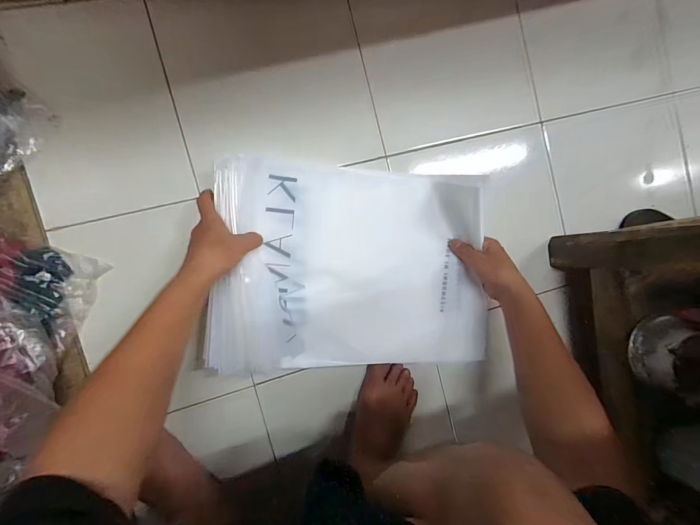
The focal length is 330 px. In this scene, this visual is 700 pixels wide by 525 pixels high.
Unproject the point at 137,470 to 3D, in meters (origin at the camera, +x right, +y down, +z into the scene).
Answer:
(-0.166, 0.162, 0.256)

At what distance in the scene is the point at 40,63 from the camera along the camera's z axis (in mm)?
439

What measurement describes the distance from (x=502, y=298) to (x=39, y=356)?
62.6 centimetres

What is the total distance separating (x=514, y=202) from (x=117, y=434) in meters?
0.689

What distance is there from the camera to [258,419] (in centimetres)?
51.6

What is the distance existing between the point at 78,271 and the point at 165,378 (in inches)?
10.83

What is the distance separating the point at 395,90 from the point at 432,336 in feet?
1.860

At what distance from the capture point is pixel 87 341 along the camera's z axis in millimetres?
467

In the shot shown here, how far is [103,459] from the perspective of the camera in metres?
0.239

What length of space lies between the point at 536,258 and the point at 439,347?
267 mm

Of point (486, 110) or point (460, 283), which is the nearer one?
point (460, 283)

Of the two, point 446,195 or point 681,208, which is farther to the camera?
point 681,208

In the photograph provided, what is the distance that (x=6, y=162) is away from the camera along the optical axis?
1.430 feet

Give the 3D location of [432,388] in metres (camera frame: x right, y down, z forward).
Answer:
(0.144, 0.219, 0.571)

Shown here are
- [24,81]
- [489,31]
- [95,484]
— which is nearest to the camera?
[95,484]

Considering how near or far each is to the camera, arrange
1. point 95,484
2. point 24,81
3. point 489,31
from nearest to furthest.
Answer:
point 95,484
point 24,81
point 489,31

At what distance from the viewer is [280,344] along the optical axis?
0.476 m

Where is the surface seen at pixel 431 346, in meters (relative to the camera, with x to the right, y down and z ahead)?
(0.140, 0.145, 0.565)

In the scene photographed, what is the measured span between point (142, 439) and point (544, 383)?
1.397 ft

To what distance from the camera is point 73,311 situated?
45.9 centimetres

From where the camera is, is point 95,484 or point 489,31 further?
point 489,31

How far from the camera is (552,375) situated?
0.394 m

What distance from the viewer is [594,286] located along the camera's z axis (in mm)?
509
